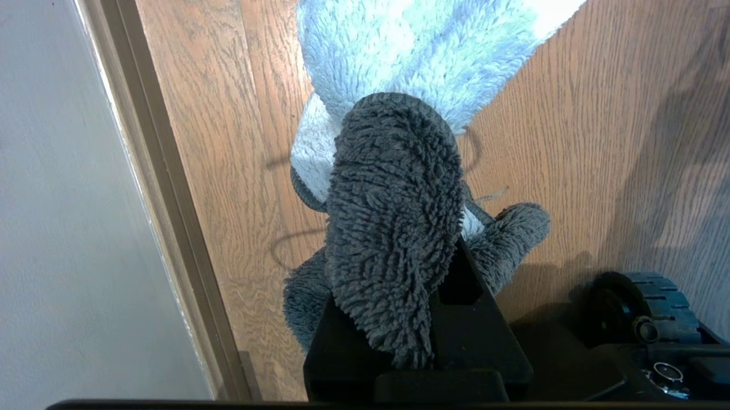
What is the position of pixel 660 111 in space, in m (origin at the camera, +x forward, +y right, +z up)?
(0.465, 0.371, 0.125)

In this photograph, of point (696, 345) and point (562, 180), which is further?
point (562, 180)

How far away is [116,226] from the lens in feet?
1.354

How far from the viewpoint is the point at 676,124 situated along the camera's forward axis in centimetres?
47.0

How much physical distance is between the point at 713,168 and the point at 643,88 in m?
0.156

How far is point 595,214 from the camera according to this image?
525 mm

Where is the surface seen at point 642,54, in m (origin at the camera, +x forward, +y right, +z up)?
(0.441, 0.330, 0.187)

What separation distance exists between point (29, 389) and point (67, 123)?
9.54 inches

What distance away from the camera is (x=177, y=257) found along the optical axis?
498mm

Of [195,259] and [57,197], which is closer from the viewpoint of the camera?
[57,197]

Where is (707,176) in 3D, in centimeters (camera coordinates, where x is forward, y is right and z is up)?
(49.5, 45.6, 4.6)

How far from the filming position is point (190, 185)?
52.5 cm

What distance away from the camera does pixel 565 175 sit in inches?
19.84

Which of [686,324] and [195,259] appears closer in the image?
[686,324]

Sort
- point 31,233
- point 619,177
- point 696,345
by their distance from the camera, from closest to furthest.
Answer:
point 31,233, point 696,345, point 619,177

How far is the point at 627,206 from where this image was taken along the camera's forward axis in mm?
518

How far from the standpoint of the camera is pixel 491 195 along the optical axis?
0.521 meters

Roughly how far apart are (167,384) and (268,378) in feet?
0.712

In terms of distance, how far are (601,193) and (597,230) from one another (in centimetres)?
5.9

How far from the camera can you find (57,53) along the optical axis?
13.83 inches

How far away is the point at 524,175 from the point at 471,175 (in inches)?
2.87

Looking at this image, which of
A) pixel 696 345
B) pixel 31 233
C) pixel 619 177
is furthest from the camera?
pixel 619 177

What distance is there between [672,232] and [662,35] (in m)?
0.272
